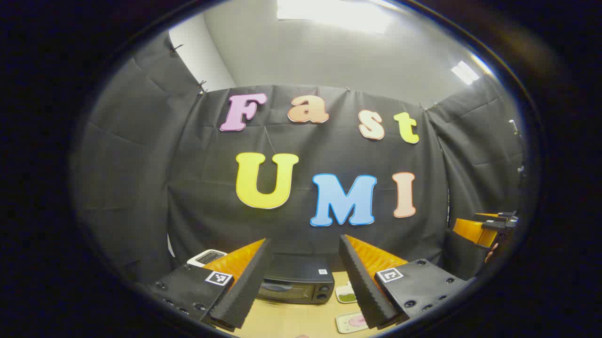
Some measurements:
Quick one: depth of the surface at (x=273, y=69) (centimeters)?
190.8 cm
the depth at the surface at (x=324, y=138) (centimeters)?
84.0 cm
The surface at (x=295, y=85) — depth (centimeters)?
95.4 cm
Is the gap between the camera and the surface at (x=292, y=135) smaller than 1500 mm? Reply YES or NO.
YES
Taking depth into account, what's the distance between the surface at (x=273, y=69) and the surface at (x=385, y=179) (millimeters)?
2462 mm
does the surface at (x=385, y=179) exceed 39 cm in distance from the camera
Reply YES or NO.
YES
